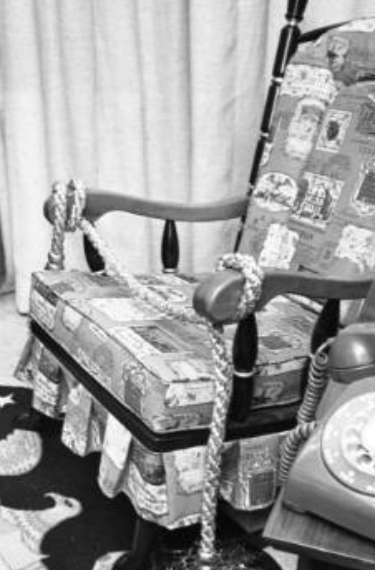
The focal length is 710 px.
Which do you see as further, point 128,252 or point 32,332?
point 128,252

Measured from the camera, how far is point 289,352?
1.32 metres

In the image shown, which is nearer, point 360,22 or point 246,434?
point 246,434

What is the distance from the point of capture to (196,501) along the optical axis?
1222mm

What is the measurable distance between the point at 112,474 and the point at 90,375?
199 mm

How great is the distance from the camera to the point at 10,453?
5.50 feet

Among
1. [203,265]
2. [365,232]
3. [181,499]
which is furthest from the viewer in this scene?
[203,265]

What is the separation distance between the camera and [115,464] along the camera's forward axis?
1.29m

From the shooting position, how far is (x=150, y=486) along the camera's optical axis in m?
1.21

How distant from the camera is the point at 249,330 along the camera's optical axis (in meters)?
1.15

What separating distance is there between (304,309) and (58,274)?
0.55m

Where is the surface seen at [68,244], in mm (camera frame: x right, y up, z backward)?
(-393, 127, -2364)

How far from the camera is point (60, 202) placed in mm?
1596

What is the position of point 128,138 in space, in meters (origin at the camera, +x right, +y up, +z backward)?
(-0.18, 0.41, -2.17)

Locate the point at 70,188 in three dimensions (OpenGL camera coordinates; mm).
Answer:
(-259, 206, -1599)

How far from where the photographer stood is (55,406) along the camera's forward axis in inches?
64.3

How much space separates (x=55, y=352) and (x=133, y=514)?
0.39m

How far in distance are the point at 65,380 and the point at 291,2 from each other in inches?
37.2

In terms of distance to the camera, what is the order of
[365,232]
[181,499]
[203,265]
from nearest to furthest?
[181,499] < [365,232] < [203,265]

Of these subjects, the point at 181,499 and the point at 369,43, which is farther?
the point at 369,43

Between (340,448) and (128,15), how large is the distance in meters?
1.69

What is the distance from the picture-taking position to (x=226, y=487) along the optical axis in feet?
4.18

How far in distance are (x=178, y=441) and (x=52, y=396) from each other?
536 millimetres
